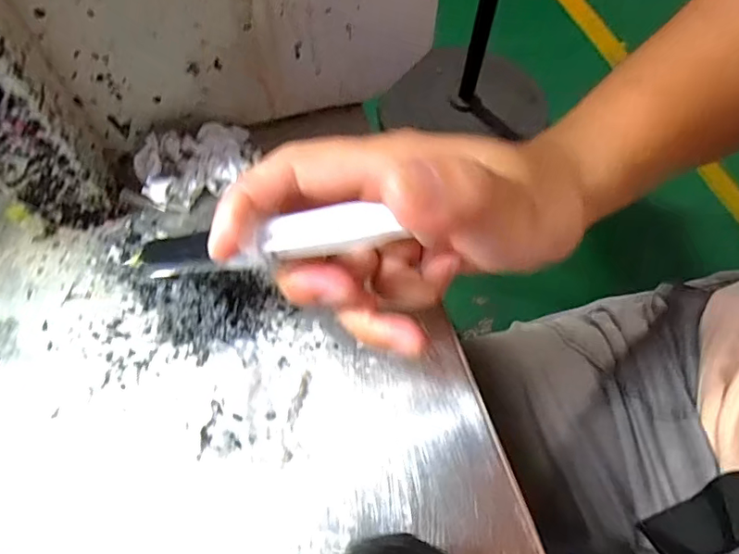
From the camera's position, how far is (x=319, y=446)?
0.238 m

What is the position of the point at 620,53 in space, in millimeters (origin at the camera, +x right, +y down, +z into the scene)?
(672, -600, 1396)

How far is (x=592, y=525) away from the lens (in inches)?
15.45

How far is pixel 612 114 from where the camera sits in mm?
225

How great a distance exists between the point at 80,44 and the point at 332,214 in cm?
17.0

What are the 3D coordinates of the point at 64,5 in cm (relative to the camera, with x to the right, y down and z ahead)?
(-13.1, -11.7, 22.4)

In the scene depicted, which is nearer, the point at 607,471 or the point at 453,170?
the point at 453,170

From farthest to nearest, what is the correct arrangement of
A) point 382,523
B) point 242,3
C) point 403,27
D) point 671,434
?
point 671,434 → point 403,27 → point 242,3 → point 382,523

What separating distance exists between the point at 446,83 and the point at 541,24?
2.023ft

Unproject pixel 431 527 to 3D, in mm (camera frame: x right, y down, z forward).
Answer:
(27, 109, 226)

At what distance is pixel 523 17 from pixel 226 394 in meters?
1.704

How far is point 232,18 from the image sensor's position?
25.4cm

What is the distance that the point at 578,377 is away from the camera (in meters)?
0.407

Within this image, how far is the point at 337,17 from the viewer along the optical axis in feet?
0.885

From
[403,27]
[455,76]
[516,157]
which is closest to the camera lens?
[516,157]

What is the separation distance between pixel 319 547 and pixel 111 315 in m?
0.152

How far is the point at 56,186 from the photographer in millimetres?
259

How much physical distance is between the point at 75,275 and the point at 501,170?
22.8 centimetres

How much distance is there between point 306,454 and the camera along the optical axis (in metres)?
0.235

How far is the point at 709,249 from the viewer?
121.3cm

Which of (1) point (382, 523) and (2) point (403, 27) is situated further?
(2) point (403, 27)

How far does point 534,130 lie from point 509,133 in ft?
0.207

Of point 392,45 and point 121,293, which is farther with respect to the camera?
point 392,45
